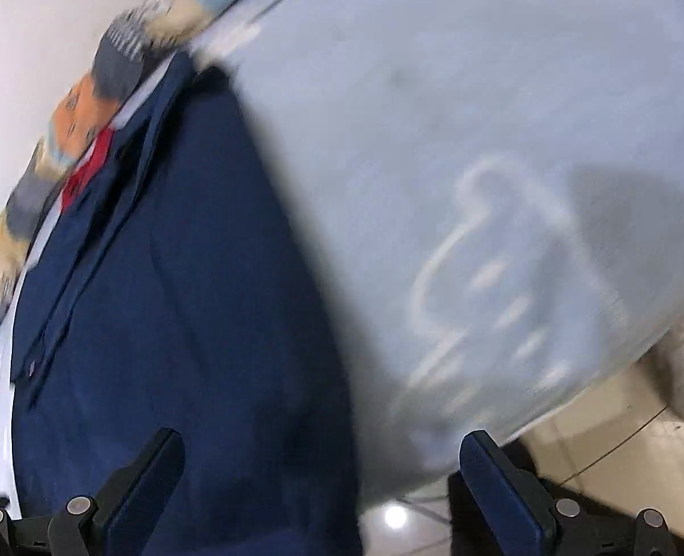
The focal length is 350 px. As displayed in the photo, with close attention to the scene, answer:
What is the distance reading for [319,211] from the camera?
190mm

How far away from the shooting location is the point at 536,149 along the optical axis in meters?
0.141

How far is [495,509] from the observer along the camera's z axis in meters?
0.074

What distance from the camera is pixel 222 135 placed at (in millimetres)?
246

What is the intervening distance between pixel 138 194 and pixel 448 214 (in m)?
0.256

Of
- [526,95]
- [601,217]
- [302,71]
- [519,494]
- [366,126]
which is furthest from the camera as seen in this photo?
[302,71]

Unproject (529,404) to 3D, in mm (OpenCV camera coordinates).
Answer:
(73, 45, 114)

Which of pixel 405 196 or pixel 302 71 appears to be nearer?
pixel 405 196

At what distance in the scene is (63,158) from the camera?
0.544 meters

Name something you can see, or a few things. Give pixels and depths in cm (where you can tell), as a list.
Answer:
- sheet (498,169): 14.7 cm
- navy garment (192,339)

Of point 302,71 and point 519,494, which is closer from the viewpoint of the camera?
point 519,494

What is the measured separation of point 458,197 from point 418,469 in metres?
0.120

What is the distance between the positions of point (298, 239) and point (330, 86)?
0.129 meters

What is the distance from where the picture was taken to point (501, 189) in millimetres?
143

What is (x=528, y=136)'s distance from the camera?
0.145 m

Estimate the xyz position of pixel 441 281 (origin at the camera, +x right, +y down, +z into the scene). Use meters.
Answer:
(0.043, 0.001, 0.145)

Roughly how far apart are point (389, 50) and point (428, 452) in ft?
0.839

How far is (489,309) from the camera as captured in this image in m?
0.133
